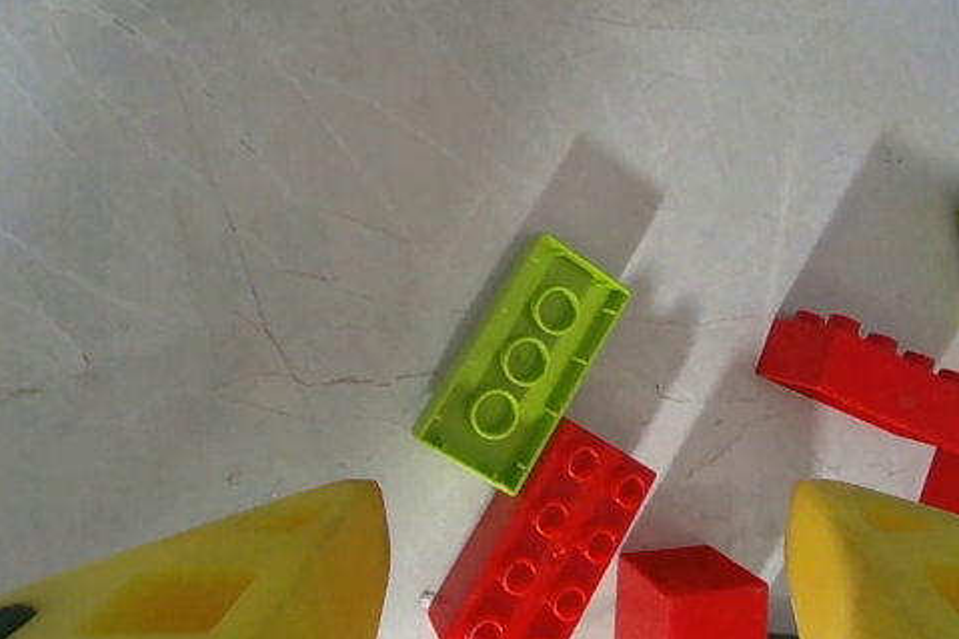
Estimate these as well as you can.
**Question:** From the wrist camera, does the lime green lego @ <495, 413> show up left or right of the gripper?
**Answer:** left

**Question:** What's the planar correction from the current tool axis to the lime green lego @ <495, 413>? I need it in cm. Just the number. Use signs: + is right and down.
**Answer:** (-2.3, 6.3)

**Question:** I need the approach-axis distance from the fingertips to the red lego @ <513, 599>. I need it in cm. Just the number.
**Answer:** 6.9

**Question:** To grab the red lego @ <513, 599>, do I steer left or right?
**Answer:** left

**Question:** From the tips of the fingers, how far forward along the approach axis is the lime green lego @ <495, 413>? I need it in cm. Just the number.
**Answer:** 9.7

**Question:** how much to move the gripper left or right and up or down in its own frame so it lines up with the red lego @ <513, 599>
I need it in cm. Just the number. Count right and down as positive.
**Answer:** (-1.7, 10.0)

